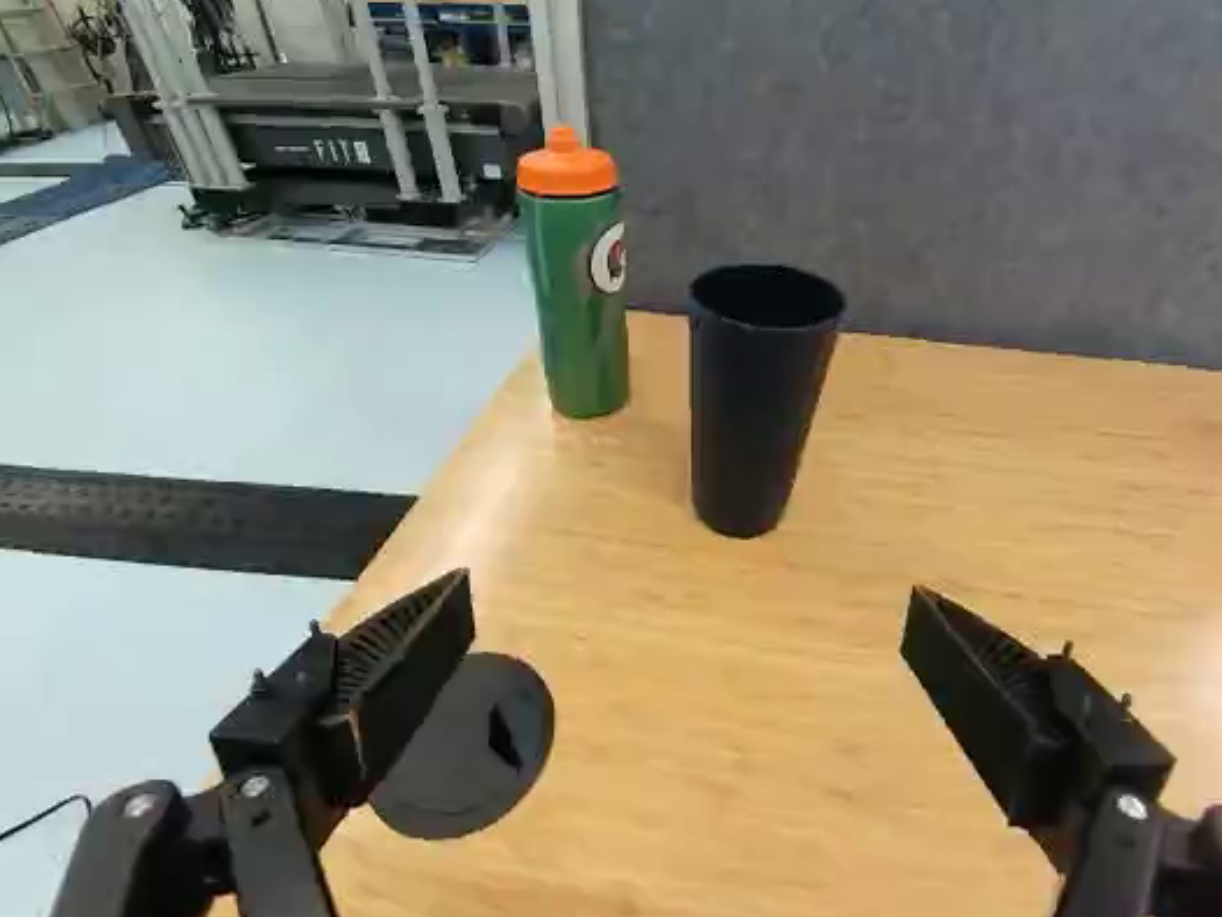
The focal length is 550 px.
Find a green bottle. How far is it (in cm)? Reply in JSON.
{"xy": [569, 182], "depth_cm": 37.6}
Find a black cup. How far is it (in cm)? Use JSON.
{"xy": [762, 431], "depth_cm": 33.1}
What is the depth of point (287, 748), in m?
0.105
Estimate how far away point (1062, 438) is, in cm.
49.7
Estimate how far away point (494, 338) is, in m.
2.026
